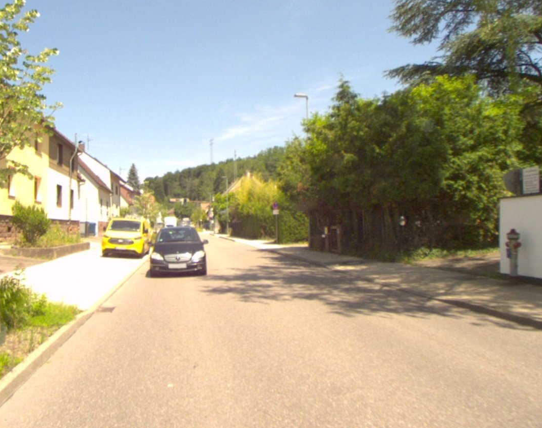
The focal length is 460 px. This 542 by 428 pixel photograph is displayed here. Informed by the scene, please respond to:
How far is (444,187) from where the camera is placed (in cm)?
1536

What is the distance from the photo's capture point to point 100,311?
29.1ft

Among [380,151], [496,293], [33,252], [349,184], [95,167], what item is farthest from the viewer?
[95,167]

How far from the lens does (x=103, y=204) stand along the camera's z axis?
4712 centimetres

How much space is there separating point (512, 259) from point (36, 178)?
74.3 ft

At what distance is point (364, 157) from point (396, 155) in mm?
1236

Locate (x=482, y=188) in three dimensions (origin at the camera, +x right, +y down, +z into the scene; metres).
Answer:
(6.04, -0.72, 15.43)

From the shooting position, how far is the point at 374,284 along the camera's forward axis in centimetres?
1268

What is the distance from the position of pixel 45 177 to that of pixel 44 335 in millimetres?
22540

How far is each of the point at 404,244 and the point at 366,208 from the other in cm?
220

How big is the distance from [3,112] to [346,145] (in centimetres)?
1201

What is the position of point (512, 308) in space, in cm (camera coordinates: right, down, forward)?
(397, 163, 886)

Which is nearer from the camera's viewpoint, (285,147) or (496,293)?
(496,293)

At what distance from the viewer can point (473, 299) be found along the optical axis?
388 inches

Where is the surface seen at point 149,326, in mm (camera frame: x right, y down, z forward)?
(-2102, 1911, 7555)

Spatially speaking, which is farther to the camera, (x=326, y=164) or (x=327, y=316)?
(x=326, y=164)

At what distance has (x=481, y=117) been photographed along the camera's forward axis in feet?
51.2

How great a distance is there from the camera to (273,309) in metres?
9.17

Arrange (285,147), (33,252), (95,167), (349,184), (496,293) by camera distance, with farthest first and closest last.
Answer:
(95,167), (285,147), (33,252), (349,184), (496,293)

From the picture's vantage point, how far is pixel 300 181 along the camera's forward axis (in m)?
22.1

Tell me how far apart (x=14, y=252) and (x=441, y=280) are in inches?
649

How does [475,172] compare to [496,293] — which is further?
[475,172]

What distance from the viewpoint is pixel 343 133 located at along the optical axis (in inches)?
625
